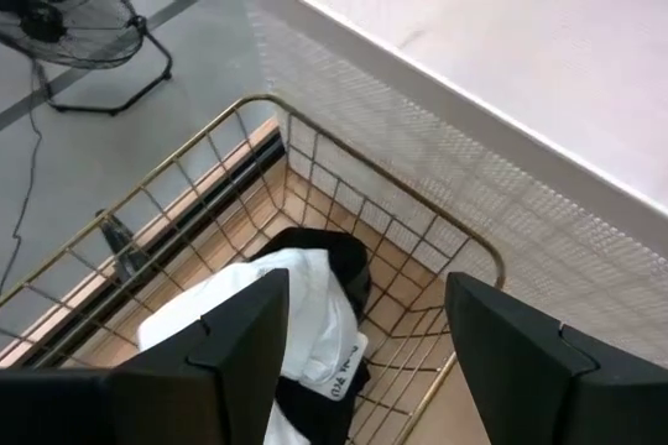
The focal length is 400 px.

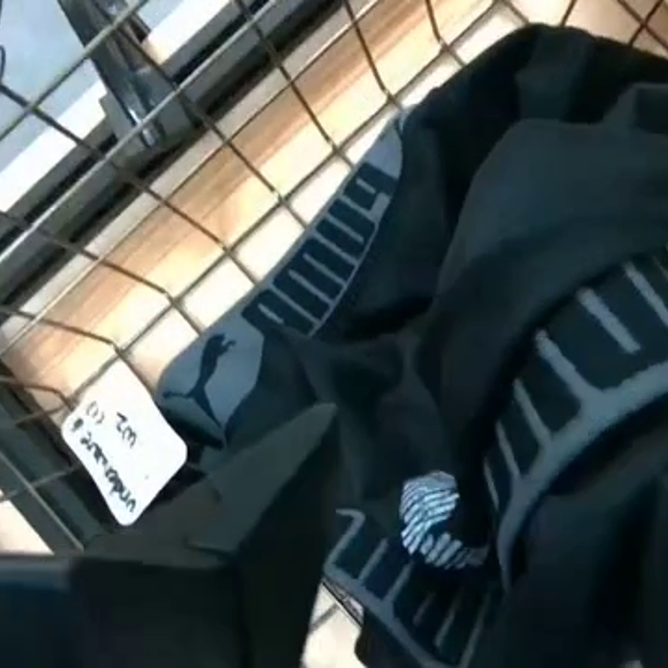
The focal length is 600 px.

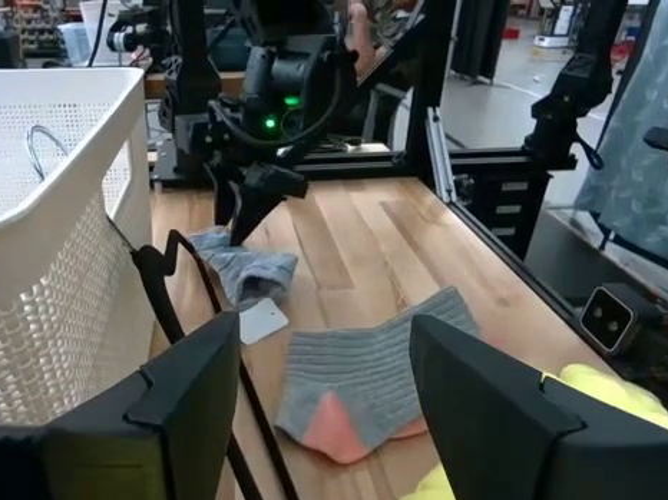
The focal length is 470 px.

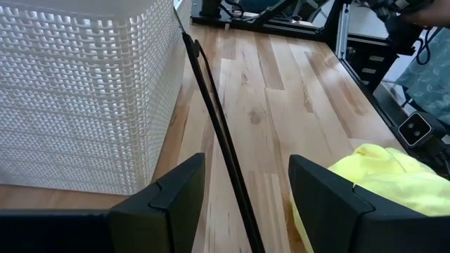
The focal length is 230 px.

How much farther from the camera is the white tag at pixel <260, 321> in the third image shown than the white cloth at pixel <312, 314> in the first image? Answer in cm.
18.2

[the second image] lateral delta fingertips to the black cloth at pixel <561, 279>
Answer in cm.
right by 1.2

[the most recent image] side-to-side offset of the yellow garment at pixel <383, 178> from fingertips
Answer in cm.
right by 15.1

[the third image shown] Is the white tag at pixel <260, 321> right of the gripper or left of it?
left

